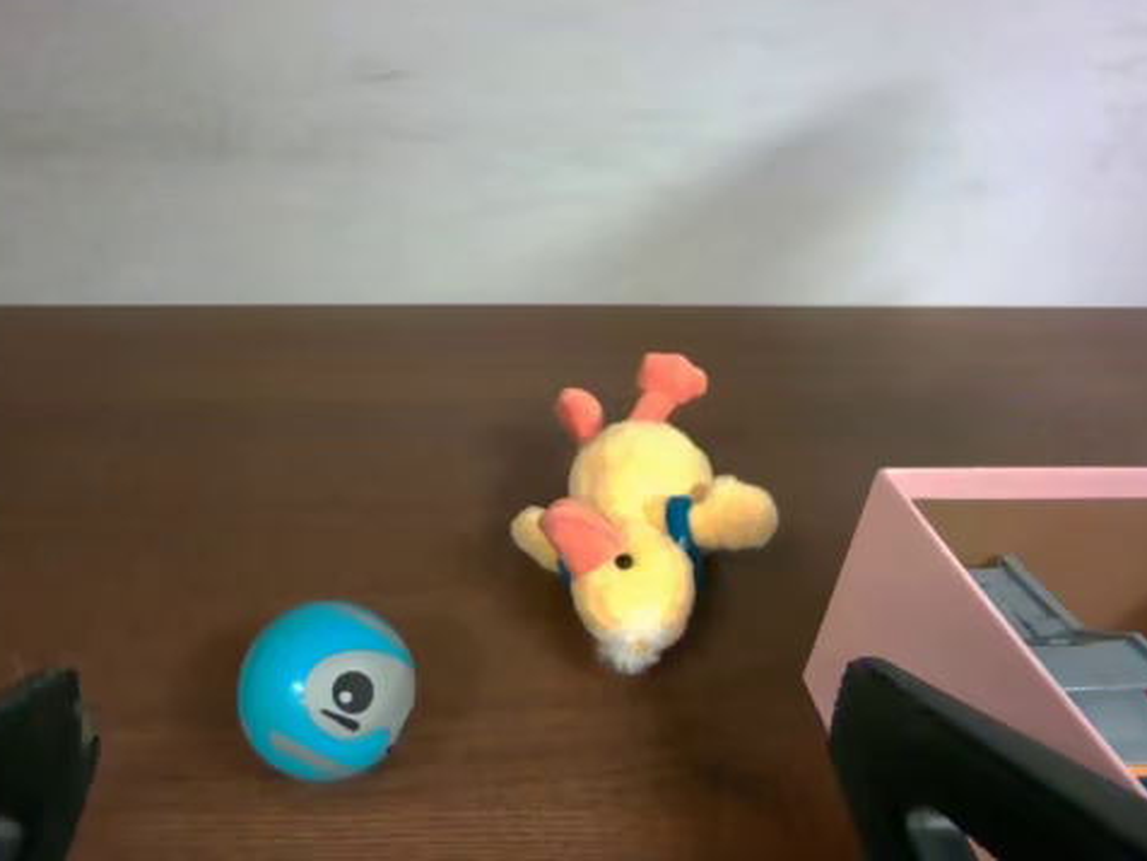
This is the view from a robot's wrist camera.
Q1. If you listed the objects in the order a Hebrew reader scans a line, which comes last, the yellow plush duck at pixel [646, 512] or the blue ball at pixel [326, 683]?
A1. the blue ball

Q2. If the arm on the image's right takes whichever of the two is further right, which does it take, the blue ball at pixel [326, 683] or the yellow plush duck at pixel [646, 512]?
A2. the yellow plush duck

